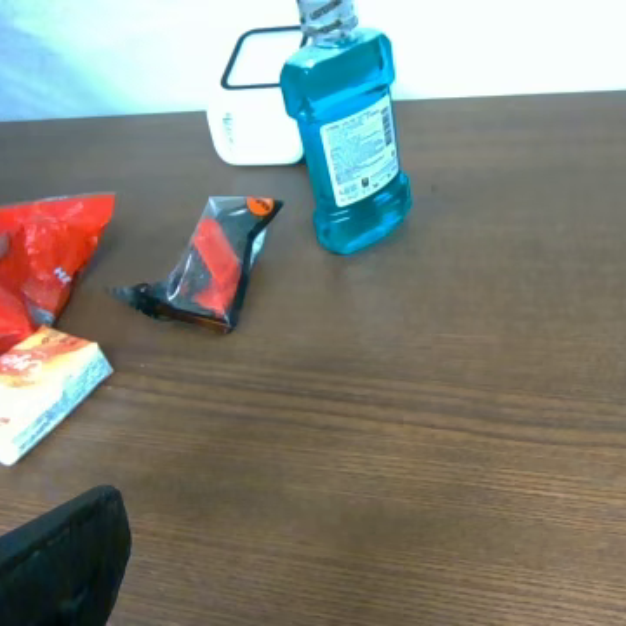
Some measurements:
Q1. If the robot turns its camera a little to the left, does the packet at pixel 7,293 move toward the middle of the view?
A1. Yes.

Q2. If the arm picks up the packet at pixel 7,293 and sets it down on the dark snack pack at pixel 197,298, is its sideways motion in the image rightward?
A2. Yes.

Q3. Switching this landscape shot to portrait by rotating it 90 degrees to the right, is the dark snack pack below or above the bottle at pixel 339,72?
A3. Above.

